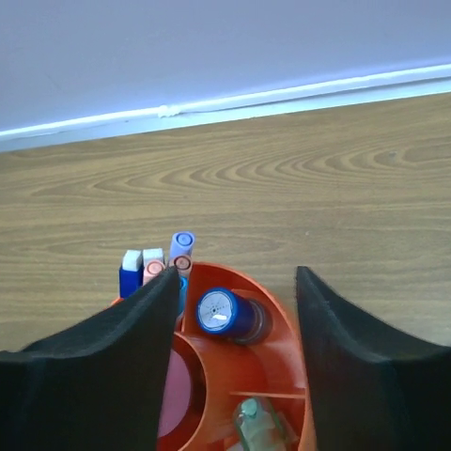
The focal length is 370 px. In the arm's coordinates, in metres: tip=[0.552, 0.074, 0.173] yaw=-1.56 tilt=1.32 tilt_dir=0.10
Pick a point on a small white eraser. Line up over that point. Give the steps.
Small white eraser: pixel (132, 257)
Going straight down, the gripper lands at: (280, 308)
Gap right in the image ~ -0.083 m
Gap up in the image ~ 0.032 m
Image right, in the arm's axes = (cos(yaw), sin(yaw)) = (cos(-1.56), sin(-1.56)) = (0.011, -1.000)
Image up, in the arm's axes = (-sin(yaw), cos(yaw)) = (1.000, 0.011)
Move = gap right * image right + gap up * image up = -0.083 * (0.011, -1.000) + 0.032 * (1.000, 0.011) = (0.031, 0.083) m
Target = tip + move = (0.552, 0.074) + (0.031, 0.083) = (0.583, 0.157) m
Distance to move = sqrt(0.031**2 + 0.083**2) = 0.089 m
Lined up already (within 0.02 m)? 0.089 >= 0.02, so no
